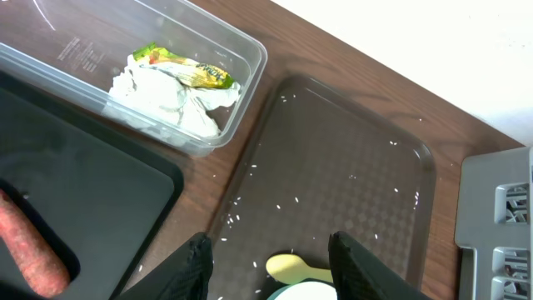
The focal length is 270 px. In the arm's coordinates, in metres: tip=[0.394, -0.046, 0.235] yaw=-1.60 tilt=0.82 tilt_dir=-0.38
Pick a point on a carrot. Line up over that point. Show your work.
Carrot: pixel (43, 269)
Where the gripper would land: (195, 237)
Gap right in the picture ≈ -0.133 m
Gap up in the picture ≈ -0.029 m
Picture right, in the arm's axes = (cos(yaw), sin(yaw)) = (cos(-1.60), sin(-1.60)) = (-0.029, -1.000)
Picture up, in the arm's axes = (-sin(yaw), cos(yaw)) = (1.000, -0.029)
Move = gap right × picture right + gap up × picture up = -0.133 × (-0.029, -1.000) + (-0.029) × (1.000, -0.029) = (-0.025, 0.134) m
Goal = tip + move = (0.394, -0.046) + (-0.025, 0.134) = (0.369, 0.088) m
Length of the move = √((-0.025)² + 0.134²) = 0.136 m
Already lined up (within 0.02 m)? 0.136 ≥ 0.02, so no
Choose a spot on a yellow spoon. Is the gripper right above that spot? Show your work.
Yellow spoon: pixel (289, 270)
Where the gripper would land: (195, 237)
Gap right in the picture ≈ 0.114 m
Gap up in the picture ≈ -0.039 m
Picture right, in the arm's axes = (cos(yaw), sin(yaw)) = (cos(-1.60), sin(-1.60)) = (-0.029, -1.000)
Picture up, in the arm's axes = (-sin(yaw), cos(yaw)) = (1.000, -0.029)
Move = gap right × picture right + gap up × picture up = 0.114 × (-0.029, -1.000) + (-0.039) × (1.000, -0.029) = (-0.042, -0.113) m
Goal = tip + move = (0.394, -0.046) + (-0.042, -0.113) = (0.352, -0.159) m
Length of the move = √((-0.042)² + (-0.113)²) = 0.121 m
Lined up (within 0.02 m)? 0.121 ≥ 0.02, so no
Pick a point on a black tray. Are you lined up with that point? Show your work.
Black tray: pixel (330, 157)
Where the gripper would land: (195, 237)
Gap right in the picture ≈ 0.181 m
Gap up in the picture ≈ 0.113 m
Picture right, in the arm's axes = (cos(yaw), sin(yaw)) = (cos(-1.60), sin(-1.60)) = (-0.029, -1.000)
Picture up, in the arm's axes = (-sin(yaw), cos(yaw)) = (1.000, -0.029)
Move = gap right × picture right + gap up × picture up = 0.181 × (-0.029, -1.000) + 0.113 × (1.000, -0.029) = (0.108, -0.184) m
Goal = tip + move = (0.394, -0.046) + (0.108, -0.184) = (0.502, -0.230) m
Length of the move = √(0.108² + (-0.184)²) = 0.213 m
Lined up (within 0.02 m)? 0.213 ≥ 0.02, so no
